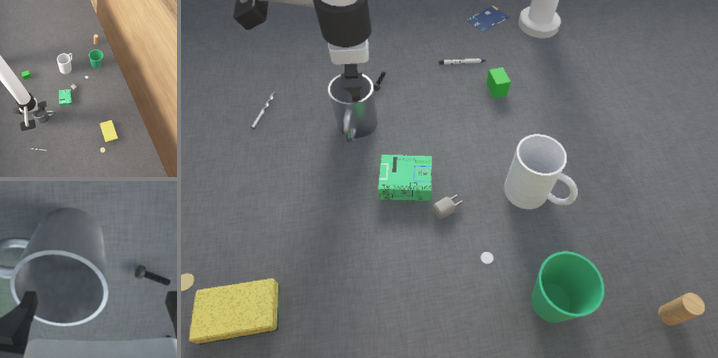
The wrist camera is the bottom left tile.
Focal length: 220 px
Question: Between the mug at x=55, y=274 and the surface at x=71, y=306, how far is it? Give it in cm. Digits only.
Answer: 4.9

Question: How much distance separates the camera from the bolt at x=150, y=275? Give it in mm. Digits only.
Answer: 234

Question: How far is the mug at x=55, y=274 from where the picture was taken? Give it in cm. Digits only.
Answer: 22.3

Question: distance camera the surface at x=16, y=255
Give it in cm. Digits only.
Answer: 23.4

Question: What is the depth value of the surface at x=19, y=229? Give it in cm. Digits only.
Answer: 21.7

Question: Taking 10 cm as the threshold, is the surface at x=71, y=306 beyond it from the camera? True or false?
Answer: true

